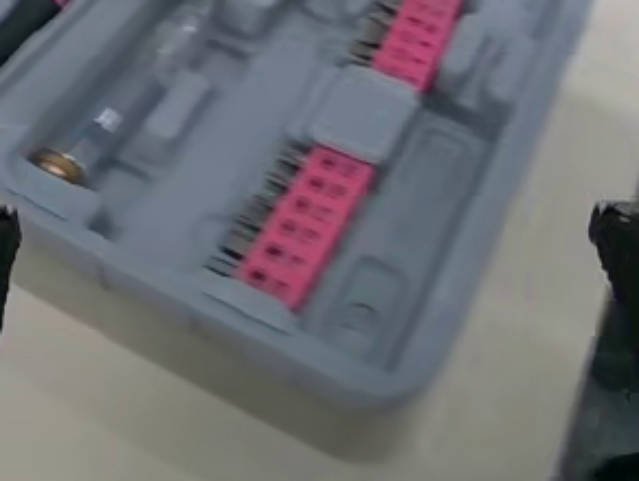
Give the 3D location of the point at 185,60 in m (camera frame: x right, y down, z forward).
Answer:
(-0.039, -0.052, 0.247)

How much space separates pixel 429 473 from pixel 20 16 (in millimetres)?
160

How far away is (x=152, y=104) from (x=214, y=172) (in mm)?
28

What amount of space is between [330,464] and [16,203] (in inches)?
3.65

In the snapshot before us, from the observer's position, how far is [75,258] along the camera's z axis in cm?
19.7

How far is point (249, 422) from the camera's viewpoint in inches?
7.69

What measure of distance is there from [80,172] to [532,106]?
122 millimetres

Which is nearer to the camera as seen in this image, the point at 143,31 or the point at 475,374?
the point at 475,374

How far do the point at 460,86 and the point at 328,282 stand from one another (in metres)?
0.075

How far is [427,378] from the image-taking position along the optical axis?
18.7cm

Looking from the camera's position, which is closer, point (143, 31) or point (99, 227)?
point (99, 227)

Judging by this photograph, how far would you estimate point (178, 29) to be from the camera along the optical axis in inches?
9.75

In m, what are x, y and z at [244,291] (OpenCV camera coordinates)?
(-0.017, 0.011, 0.196)

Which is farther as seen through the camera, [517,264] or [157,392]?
[517,264]

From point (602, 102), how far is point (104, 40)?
150 mm

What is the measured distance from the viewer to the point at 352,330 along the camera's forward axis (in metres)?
0.208

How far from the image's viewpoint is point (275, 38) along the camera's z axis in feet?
0.842

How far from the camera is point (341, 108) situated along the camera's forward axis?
0.232 metres

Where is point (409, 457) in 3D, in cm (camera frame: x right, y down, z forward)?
(1.9, 4.7, 19.7)

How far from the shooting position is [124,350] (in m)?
0.200

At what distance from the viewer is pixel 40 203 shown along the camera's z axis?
0.660 feet
